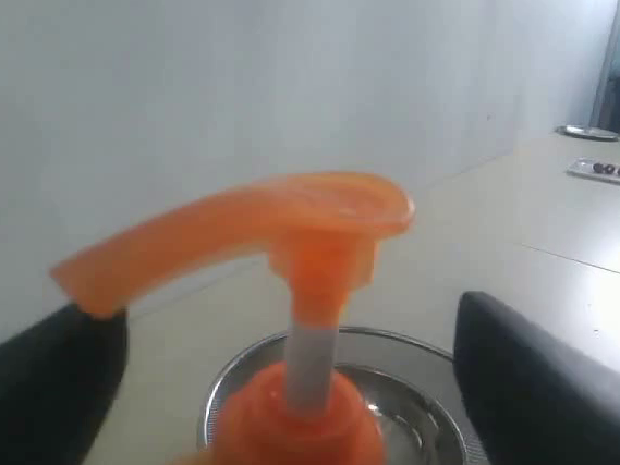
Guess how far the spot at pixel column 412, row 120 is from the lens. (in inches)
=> ~36.7 inches
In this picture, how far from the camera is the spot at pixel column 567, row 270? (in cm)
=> ~75.3 centimeters
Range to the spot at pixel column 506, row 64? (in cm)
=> ~123.6 centimeters
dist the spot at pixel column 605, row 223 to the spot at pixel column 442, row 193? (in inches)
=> ~11.2 inches
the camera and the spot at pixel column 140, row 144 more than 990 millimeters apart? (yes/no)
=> no
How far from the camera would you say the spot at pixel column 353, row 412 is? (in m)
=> ~0.112 meters
